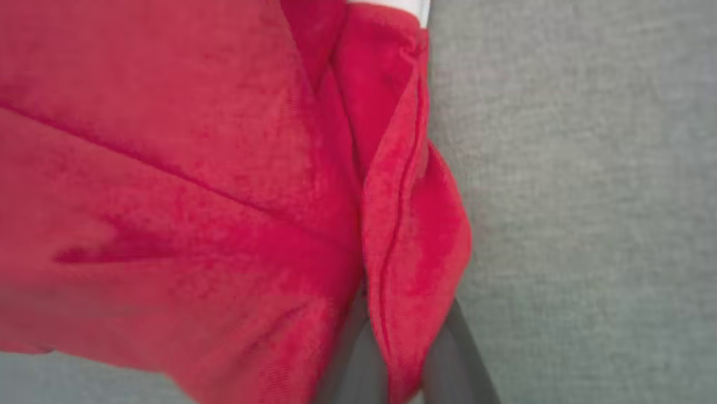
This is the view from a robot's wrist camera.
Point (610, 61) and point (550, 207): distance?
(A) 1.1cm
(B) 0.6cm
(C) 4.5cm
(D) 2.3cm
C

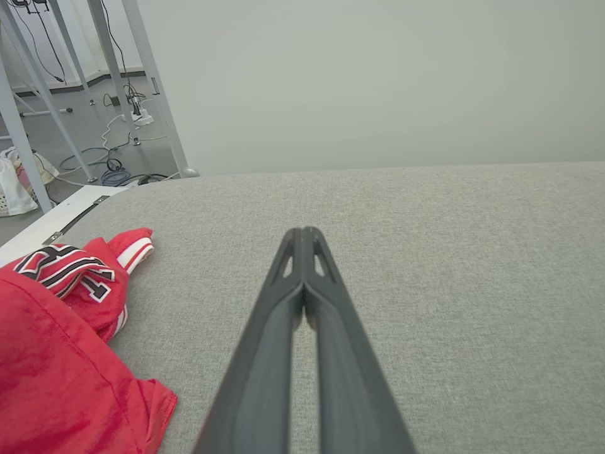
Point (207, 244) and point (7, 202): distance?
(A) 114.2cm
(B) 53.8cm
A

